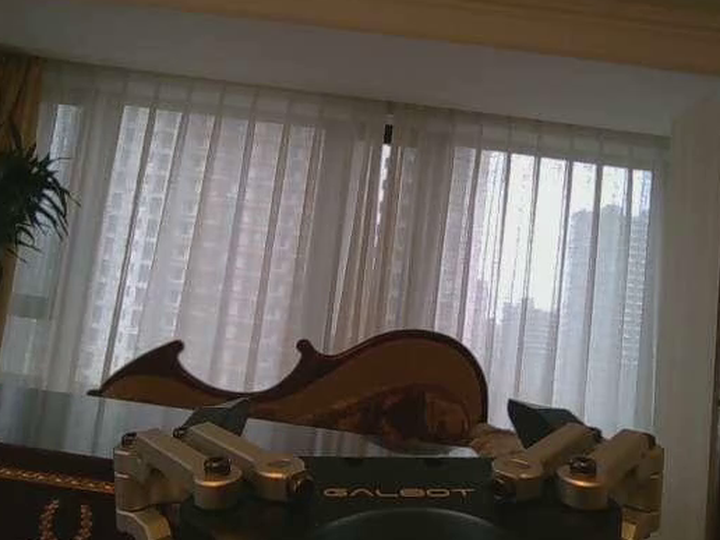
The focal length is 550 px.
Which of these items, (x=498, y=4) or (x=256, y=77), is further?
(x=256, y=77)

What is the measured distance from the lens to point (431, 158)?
315.8 centimetres

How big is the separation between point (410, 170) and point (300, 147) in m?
0.642

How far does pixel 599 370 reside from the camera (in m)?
2.981

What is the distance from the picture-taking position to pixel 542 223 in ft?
10.174

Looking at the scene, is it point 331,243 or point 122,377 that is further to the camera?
point 331,243

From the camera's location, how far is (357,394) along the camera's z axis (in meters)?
2.257

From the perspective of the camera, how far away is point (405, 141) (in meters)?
3.168

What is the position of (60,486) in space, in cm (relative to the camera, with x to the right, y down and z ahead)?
(-37.7, 27.3, 67.3)

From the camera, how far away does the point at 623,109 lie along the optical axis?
8.769ft

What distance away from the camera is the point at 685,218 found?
240.7cm

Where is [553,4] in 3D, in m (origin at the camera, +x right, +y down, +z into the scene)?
(0.787, -1.081, 2.246)

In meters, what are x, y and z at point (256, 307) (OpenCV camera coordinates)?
(-0.570, 0.207, 2.997)

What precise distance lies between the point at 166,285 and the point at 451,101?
71.87 inches

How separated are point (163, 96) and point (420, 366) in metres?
2.148

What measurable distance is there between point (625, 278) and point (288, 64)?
2148 mm

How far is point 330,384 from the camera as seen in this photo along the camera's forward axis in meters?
2.324

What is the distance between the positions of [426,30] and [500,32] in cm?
30.1

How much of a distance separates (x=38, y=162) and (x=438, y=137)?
2065mm

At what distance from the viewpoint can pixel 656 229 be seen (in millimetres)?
3104

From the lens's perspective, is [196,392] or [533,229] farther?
[533,229]
